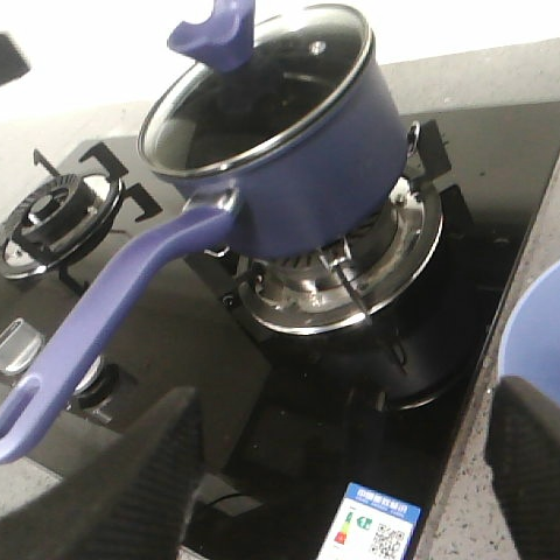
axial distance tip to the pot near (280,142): 213 mm
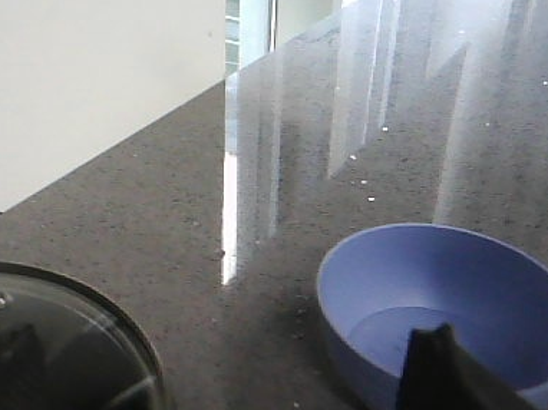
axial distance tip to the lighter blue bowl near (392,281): 321 mm
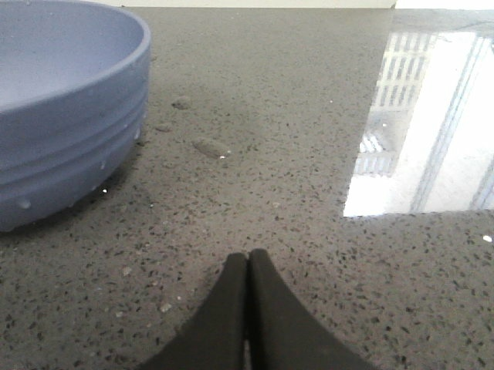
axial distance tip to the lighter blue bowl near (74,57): 119 mm
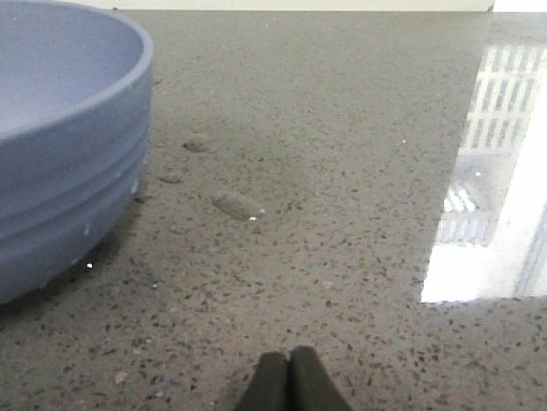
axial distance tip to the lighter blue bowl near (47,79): 119 mm
